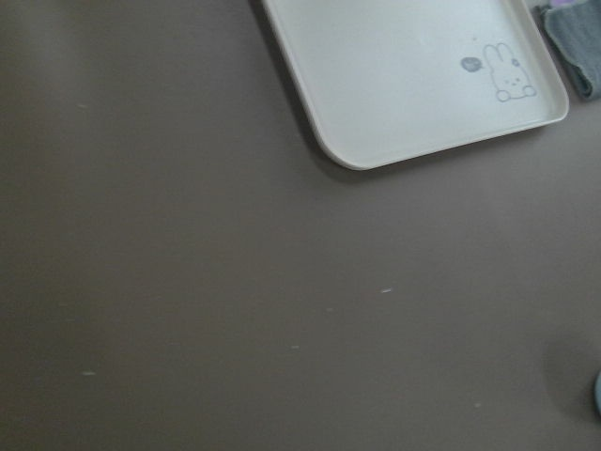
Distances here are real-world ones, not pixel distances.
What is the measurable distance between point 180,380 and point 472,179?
298 mm

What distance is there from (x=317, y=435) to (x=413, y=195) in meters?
0.201

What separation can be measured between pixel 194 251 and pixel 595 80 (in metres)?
0.478

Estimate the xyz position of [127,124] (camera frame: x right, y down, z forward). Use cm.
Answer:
(-11.6, -6.9, 29.2)

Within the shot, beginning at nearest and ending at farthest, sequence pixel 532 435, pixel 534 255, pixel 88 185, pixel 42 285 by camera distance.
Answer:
pixel 42 285 → pixel 88 185 → pixel 532 435 → pixel 534 255

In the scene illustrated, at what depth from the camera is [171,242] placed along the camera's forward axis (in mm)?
283

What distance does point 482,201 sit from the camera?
0.397 m

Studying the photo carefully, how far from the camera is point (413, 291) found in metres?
0.346

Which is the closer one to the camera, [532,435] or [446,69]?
[532,435]

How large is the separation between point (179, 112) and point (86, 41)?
0.076 metres

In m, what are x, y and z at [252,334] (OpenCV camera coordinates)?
(-0.032, 0.071, 0.290)

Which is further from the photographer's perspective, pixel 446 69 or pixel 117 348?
pixel 446 69

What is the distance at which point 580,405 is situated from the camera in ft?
1.255

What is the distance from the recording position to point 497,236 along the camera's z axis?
39.3 cm

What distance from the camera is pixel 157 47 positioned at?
1.029 ft

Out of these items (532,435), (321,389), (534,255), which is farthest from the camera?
(534,255)

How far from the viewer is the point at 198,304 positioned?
11.08 inches

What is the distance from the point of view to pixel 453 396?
0.337 meters

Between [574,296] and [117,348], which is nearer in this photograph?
[117,348]

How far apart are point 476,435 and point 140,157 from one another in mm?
322

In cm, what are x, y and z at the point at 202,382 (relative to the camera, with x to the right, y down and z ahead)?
(-6.1, 9.6, 27.2)

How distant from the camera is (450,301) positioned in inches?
14.06

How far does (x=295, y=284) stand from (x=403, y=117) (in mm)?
181
